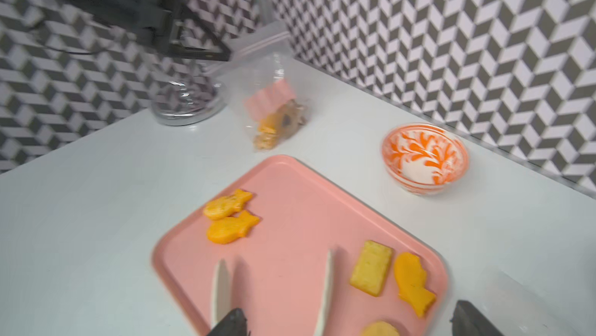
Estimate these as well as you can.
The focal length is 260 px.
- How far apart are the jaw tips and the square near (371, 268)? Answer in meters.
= 0.21
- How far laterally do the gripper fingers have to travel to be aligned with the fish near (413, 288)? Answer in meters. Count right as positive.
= 0.08
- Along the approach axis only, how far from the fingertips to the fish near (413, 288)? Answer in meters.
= 0.14
